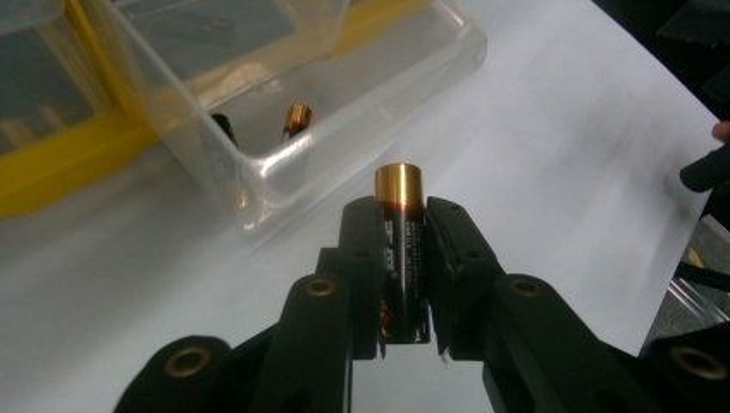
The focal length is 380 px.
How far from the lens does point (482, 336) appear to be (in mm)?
77

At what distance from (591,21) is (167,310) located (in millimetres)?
449

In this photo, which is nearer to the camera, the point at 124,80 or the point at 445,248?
the point at 445,248

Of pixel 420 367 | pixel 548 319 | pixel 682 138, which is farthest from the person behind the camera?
pixel 682 138

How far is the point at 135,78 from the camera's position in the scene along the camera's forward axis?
5.31 inches

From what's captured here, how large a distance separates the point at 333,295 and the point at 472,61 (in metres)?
0.127

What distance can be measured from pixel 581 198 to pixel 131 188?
295 millimetres

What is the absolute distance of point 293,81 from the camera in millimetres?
242

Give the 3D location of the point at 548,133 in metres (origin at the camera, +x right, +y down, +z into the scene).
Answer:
(0.146, -0.059, 0.296)

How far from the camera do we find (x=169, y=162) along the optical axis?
20.0 cm

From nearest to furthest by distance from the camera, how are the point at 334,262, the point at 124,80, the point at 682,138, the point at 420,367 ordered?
the point at 334,262 → the point at 124,80 → the point at 420,367 → the point at 682,138

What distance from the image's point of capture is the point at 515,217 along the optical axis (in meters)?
0.256

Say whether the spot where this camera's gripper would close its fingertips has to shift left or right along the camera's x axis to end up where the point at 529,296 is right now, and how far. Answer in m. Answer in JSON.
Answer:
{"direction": "right", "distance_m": 0.020}

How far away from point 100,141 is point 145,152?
0.028 meters

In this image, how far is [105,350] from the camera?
0.161 m

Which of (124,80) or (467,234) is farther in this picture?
(124,80)

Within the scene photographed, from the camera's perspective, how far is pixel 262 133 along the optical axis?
0.730 feet

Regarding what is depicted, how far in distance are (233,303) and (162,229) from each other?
0.169ft

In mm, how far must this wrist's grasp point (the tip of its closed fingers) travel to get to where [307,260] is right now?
100

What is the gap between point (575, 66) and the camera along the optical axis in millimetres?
341

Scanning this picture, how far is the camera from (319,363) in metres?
0.053

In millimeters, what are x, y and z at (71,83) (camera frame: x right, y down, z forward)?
(-119, -50, 150)

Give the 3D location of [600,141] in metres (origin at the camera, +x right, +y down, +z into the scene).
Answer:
(0.196, -0.054, 0.310)

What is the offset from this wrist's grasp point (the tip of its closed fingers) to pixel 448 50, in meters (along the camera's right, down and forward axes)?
(0.023, -0.068, 0.032)

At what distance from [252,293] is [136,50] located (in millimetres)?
119

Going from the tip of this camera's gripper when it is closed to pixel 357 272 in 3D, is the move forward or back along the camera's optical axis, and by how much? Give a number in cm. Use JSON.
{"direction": "back", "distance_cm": 3.8}
